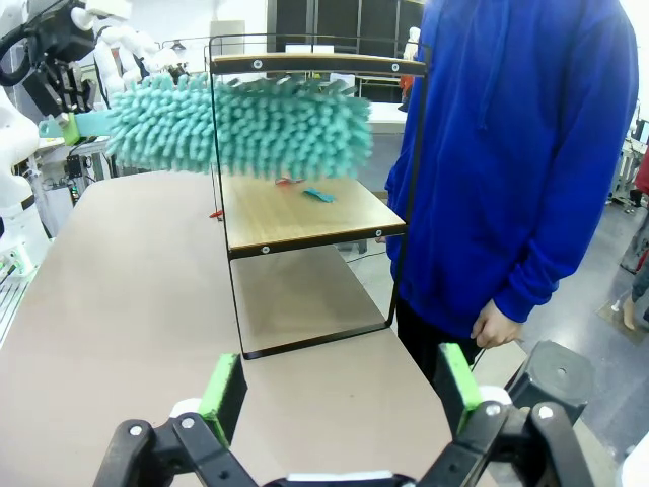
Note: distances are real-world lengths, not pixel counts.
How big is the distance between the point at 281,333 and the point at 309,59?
1.124 feet

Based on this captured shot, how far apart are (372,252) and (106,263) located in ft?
6.362

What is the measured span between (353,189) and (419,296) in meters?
0.249

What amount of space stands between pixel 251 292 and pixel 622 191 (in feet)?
15.100

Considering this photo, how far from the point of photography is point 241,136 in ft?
1.076

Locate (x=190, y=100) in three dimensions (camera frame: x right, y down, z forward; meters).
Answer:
(-0.136, -0.152, 0.327)

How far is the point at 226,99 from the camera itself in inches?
12.75

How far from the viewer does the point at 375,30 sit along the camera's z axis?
6529 millimetres

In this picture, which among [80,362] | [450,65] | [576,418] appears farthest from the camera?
[576,418]

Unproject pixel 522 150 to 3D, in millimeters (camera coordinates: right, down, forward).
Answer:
(252, -130, 407)

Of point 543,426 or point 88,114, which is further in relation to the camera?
point 88,114

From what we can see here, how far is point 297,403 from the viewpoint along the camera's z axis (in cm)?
38.6

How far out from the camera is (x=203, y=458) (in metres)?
0.080

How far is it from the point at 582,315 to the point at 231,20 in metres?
6.474

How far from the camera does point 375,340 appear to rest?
47.6 cm

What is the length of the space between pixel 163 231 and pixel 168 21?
231.85 inches

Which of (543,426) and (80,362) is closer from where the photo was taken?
(543,426)

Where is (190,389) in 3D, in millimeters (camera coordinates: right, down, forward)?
(-160, 162, 392)

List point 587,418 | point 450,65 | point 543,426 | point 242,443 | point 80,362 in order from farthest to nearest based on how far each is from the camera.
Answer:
point 587,418, point 450,65, point 80,362, point 242,443, point 543,426

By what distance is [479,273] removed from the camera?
518 millimetres

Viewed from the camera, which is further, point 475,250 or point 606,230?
point 606,230

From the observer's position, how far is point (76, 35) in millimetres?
316

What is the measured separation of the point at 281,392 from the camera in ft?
1.313
